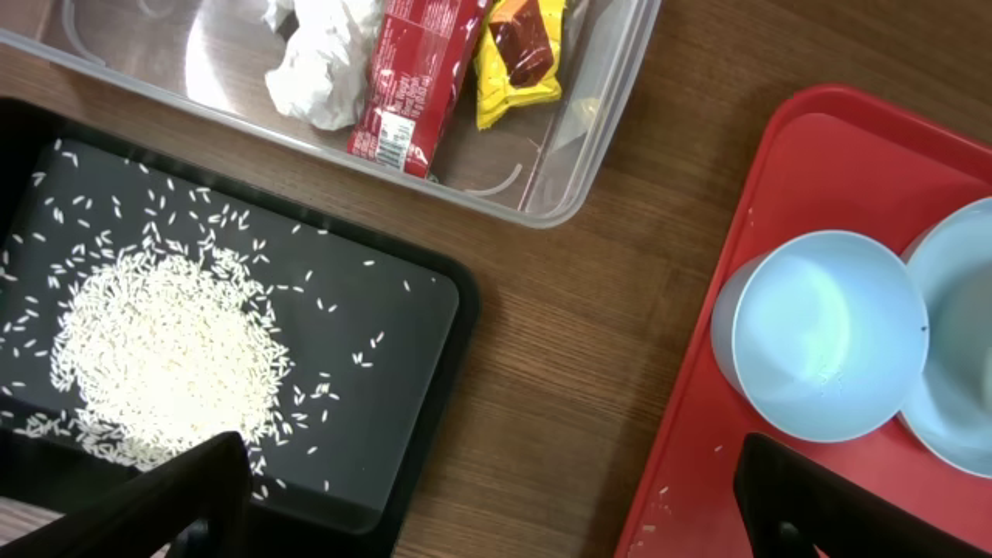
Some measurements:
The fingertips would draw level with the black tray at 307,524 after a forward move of 12.9 cm.
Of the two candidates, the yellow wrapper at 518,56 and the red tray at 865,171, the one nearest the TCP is the yellow wrapper.
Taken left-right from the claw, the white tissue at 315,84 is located 8.4 cm left.
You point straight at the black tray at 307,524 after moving 11.1 cm left and 18.5 cm down.
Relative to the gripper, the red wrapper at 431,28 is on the left.
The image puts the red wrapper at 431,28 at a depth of 25.0 cm.
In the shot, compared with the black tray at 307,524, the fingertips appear higher.
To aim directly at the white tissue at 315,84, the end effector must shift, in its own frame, up.
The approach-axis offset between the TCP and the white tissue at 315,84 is 17.8 cm.
